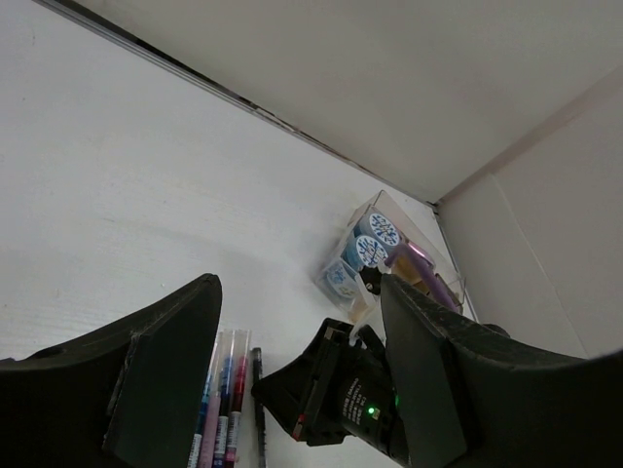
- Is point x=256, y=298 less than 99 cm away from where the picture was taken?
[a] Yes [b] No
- a
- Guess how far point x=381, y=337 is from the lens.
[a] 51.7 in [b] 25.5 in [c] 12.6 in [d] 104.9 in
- c
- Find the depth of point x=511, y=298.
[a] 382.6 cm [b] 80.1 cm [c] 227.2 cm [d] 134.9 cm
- b
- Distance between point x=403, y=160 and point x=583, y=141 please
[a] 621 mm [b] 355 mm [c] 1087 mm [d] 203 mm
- b
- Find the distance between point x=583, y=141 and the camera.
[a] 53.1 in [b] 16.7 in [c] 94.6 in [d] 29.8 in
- d
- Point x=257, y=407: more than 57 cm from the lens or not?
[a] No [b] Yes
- a
